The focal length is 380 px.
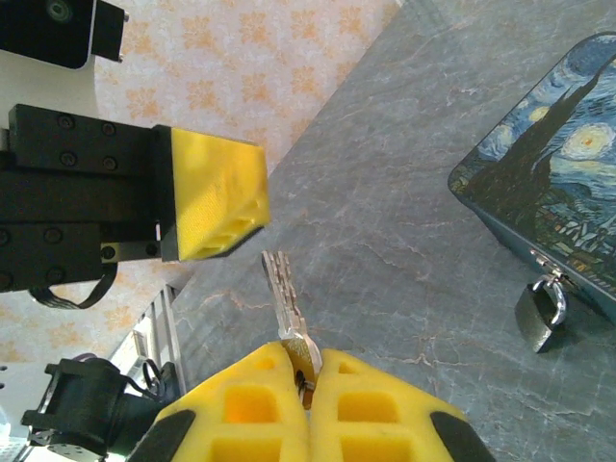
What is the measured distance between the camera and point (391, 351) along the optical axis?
300mm

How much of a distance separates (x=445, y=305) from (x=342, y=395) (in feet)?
0.79

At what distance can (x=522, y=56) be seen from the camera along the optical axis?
1.220 ft

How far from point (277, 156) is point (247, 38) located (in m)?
0.21

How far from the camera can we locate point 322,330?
0.37 metres

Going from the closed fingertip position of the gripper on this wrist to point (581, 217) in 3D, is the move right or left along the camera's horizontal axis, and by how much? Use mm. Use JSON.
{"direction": "right", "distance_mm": 128}

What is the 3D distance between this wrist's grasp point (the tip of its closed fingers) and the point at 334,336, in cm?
26.7

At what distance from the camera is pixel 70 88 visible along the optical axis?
15.5 centimetres

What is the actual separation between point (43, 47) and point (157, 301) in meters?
0.63

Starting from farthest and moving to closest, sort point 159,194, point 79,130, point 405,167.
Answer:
point 405,167
point 159,194
point 79,130

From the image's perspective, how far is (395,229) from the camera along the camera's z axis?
37.0 centimetres

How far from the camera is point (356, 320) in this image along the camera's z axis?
1.124 feet

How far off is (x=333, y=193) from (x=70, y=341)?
57.4 cm

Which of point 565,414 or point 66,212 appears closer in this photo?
point 66,212

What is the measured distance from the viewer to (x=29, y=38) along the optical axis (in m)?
0.14

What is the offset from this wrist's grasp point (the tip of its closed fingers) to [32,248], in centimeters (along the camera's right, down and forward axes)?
(-10.1, -2.8, 4.1)

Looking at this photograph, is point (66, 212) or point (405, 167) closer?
point (66, 212)

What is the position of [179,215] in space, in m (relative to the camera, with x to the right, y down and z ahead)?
(-0.056, -0.005, 0.160)

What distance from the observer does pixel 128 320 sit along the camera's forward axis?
28.26 inches

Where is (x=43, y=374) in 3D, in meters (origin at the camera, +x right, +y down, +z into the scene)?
(-0.267, 0.147, 0.371)

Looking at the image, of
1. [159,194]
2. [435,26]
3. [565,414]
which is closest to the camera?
[159,194]

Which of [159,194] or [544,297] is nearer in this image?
[159,194]

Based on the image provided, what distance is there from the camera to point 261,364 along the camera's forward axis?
0.269 ft

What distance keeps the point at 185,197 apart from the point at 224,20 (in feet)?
1.86

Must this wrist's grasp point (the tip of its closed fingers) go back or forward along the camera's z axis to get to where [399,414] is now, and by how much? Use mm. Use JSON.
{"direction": "back", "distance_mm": 29}

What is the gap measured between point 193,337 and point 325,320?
0.845 feet

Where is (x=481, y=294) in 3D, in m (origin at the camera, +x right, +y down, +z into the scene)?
(0.124, 0.048, 0.273)
